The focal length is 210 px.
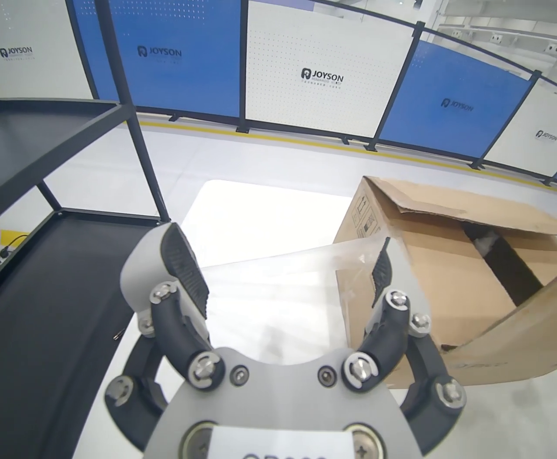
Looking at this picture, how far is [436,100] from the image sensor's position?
6.692ft

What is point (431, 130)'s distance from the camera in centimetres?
227.1

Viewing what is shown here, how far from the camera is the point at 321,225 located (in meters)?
0.457

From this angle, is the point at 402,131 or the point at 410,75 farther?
the point at 402,131

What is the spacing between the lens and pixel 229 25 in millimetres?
1660

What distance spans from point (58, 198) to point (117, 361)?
1528mm

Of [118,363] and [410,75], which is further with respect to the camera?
[410,75]

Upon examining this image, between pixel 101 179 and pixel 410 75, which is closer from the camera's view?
pixel 101 179

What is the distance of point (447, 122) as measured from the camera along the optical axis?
219.3 cm

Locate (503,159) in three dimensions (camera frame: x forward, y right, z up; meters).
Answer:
(2.470, 2.840, 0.919)

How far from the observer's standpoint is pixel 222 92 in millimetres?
2034

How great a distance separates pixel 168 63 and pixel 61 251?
7.035 ft

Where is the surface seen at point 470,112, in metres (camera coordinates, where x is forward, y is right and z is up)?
(2.102, 2.022, 1.279)

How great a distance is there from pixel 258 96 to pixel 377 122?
1.301 metres

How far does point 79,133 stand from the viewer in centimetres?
31.9

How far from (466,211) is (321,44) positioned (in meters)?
2.225

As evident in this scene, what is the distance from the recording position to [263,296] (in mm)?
324
